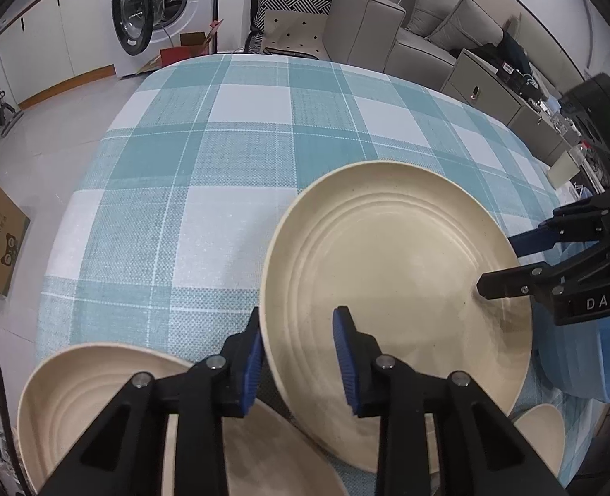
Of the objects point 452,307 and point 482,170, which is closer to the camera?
point 452,307

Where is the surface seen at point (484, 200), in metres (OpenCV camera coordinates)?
(0.191, -0.050, 0.218)

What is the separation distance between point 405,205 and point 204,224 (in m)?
0.14

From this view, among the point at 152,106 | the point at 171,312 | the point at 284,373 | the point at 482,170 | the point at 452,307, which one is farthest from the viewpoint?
the point at 482,170

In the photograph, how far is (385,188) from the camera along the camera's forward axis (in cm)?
17.1

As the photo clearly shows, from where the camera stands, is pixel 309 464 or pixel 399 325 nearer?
pixel 309 464

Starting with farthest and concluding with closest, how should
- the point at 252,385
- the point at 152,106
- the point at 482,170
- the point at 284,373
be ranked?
1. the point at 482,170
2. the point at 152,106
3. the point at 284,373
4. the point at 252,385

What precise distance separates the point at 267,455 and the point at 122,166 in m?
0.22

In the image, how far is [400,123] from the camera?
0.24 m

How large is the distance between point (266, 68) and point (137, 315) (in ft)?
0.98

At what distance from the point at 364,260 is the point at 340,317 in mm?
52

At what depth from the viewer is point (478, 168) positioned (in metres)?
0.24

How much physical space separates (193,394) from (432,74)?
4.742 feet

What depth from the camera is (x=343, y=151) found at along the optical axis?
0.663ft

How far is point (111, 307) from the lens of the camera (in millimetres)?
114

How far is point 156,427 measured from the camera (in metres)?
0.05

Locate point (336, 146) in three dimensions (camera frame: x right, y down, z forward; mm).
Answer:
(27, -87, 204)

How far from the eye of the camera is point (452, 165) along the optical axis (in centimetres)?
23.2

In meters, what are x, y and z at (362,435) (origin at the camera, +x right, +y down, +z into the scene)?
(0.029, 0.094, 0.100)

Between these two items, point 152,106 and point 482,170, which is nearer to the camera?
point 152,106

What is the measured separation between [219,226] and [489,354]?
20.8 centimetres

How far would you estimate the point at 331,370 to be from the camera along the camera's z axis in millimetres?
120

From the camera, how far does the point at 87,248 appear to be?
12.4 cm
